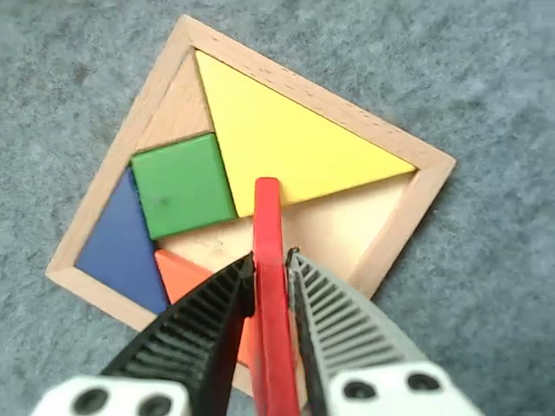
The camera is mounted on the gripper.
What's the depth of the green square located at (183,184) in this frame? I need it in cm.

About 15.3 cm.

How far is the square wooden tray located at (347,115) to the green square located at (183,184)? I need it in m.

About 0.068 m.

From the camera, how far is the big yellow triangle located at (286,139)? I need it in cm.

About 14.8 cm.

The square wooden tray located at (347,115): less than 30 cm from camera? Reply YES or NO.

YES.

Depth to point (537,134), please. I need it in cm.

About 14.7 cm.

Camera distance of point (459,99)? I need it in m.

About 0.149 m.

